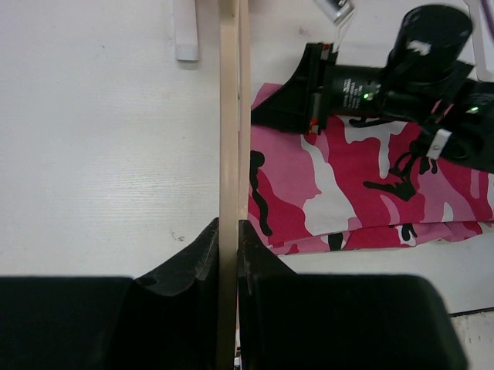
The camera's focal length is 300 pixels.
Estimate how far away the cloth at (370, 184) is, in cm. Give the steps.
True size ≈ 16.3 cm
Edge pixels: (367, 128), (374, 247)
Size in pixels = √((374 - 367)² + (247 - 128)²) = 119 px
Depth = focal length × true size / size in pixels = 300 × 16.3 / 119 = 41.1 cm
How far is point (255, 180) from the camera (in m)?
0.382
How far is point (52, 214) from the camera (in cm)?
34.9
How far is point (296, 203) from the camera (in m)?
0.387
